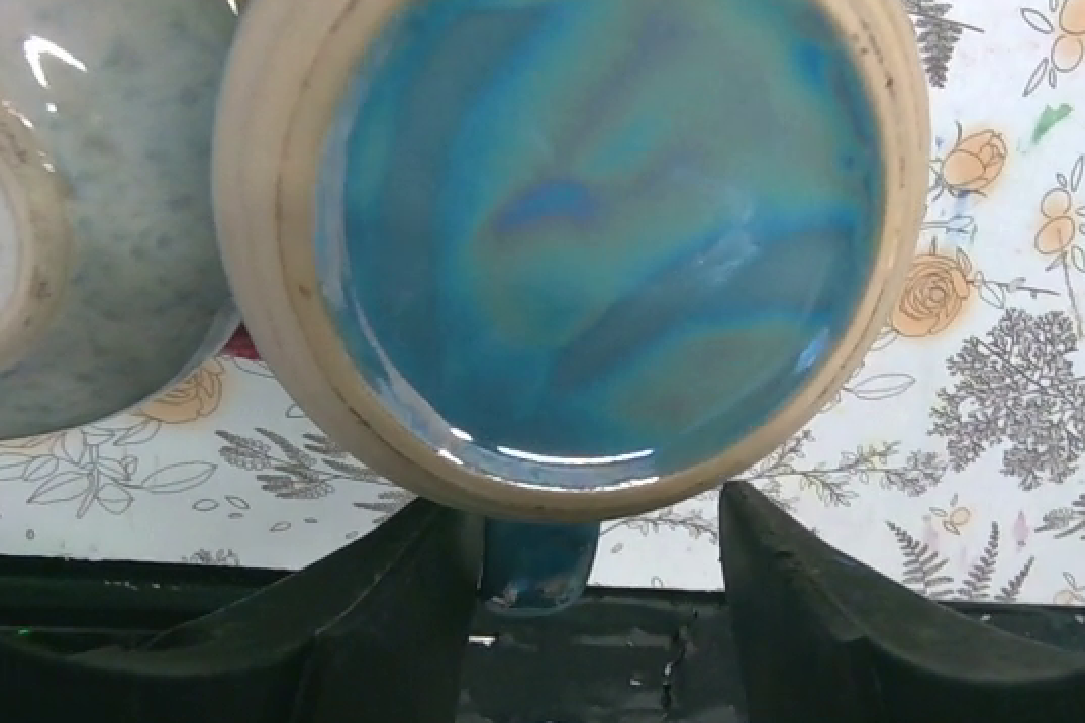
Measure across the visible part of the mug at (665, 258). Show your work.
True size ≈ 8.1 cm
Edge pixels: (225, 258), (910, 258)
Size in the image = 910 - 225 = 685 px
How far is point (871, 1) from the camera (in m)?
0.08
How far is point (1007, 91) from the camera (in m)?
0.21
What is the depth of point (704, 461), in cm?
10.4
